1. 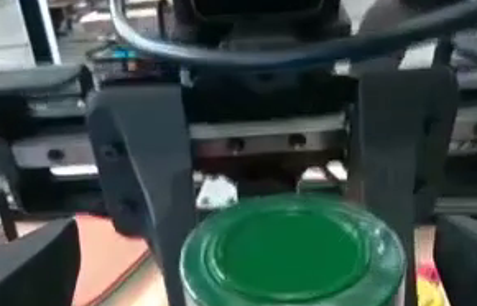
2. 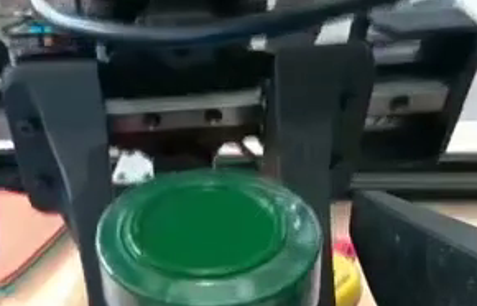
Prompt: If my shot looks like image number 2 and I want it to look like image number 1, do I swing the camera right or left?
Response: left

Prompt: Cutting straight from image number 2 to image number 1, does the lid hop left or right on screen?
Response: right

